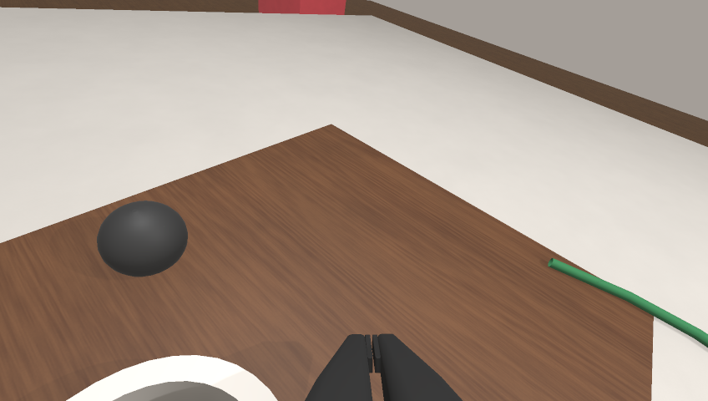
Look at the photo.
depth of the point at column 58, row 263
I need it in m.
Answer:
0.167
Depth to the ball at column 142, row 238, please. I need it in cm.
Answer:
14.7
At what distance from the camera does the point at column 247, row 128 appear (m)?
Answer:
0.306
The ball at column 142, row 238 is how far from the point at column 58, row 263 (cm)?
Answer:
6.4
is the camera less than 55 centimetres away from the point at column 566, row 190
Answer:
yes
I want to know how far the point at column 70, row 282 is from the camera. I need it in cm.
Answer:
16.0
